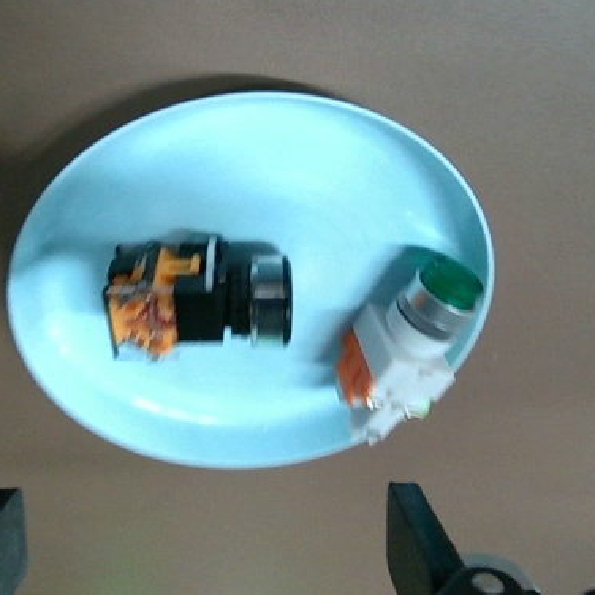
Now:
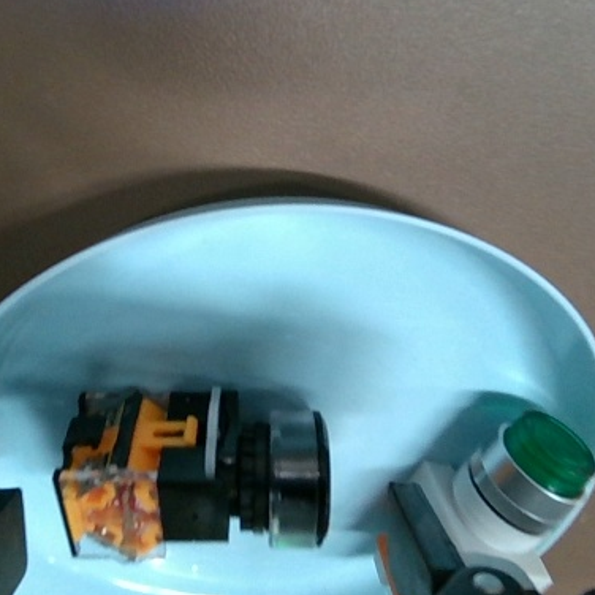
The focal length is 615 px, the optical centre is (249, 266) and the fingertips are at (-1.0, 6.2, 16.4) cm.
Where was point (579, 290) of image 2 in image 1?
[469, 164]
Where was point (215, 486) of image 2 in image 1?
[213, 297]
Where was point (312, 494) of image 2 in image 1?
[279, 305]
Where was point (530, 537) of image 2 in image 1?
[438, 342]
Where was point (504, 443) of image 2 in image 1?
[419, 279]
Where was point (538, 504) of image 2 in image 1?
[444, 317]
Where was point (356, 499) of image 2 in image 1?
[319, 337]
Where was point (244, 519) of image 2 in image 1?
[233, 327]
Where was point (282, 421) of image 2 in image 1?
[259, 261]
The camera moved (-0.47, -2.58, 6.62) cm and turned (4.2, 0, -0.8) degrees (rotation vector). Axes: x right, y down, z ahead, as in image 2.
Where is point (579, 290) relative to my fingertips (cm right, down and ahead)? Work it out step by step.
In image 1: (469, 164)
Lens distortion: small
Without the rotation = (469, 164) rotated by (-4.2, 0, 0.8) degrees = (468, 213)
Parallax in x = 468 - 579 = -111 px
Pixels from centre = 468 - 249 = 219 px
Depth = (focal length * move right - pixels from centre * move ahead) / parallax = (615 * (-0.47) - 219 * 6.62) / (-111) = (-289.05 - 1449.78) / (-111) = -1738.83 / (-111) = 15.7 cm
Right of the camera = (x - centre x) * depth / focal length = (579 - 249) * 15.7 / 615 = 8.4 cm
Down from the camera = (y - centre y) * depth / focal length = (290 - 266) * 15.7 / 615 = 0.6 cm
From the fingertips = (right, down, depth) - fingertips = (8.4, 0.6, 15.7) - (-1.0, 6.2, 16.4) = (9.4, -5.6, -0.7) cm
Would the fingertips close on that exact spot? no
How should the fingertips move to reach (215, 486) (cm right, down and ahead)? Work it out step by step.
In image 1: (213, 297)
Lens distortion: small
Without the rotation = (213, 297) rotated by (-4.2, 0, 0.8) degrees = (212, 342)
Parallax in y = 342 - 486 = -144 px
Pixels from centre = 342 - 266 = 76 px
Depth = (focal length * move down - pixels from centre * move ahead) / parallax = (615 * (-2.58) - 76 * 6.62) / (-144) = (-1586.7 - 503.12) / (-144) = -2089.82 / (-144) = 14.5 cm
Right of the camera = (x - centre x) * depth / focal length = (215 - 249) * 14.5 / 615 = -0.8 cm
Down from the camera = (y - centre y) * depth / focal length = (486 - 266) * 14.5 / 615 = 5.2 cm
From the fingertips = (right, down, depth) - fingertips = (-0.8, 5.2, 14.5) - (-1.0, 6.2, 16.4) = (0.2, -1.0, -1.9) cm
Would the fingertips close on that exact spot? maybe
